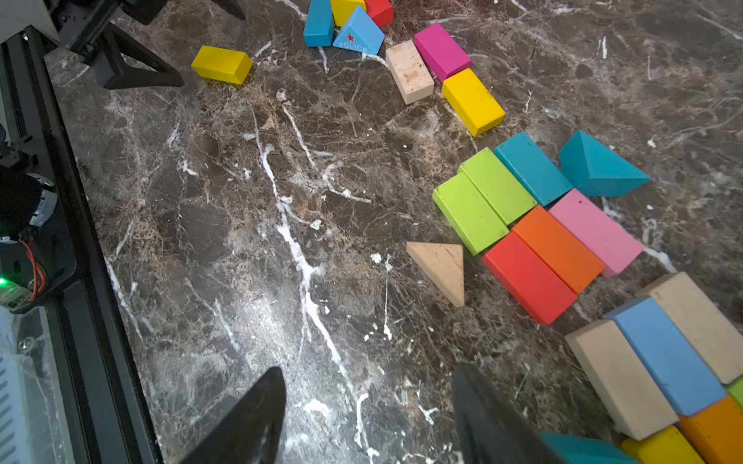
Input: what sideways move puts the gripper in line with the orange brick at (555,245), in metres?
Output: 0.136 metres to the right, more or less.
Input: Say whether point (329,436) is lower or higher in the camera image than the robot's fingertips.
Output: In the camera image, point (329,436) appears lower than the robot's fingertips.
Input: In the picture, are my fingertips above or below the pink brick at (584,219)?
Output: In the picture, the fingertips are below the pink brick at (584,219).
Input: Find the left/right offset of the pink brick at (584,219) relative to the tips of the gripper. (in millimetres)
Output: 160 millimetres to the right, roughly.
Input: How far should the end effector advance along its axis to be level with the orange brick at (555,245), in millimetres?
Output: Approximately 107 millimetres.
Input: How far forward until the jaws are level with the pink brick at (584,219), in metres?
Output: Still 0.118 metres.
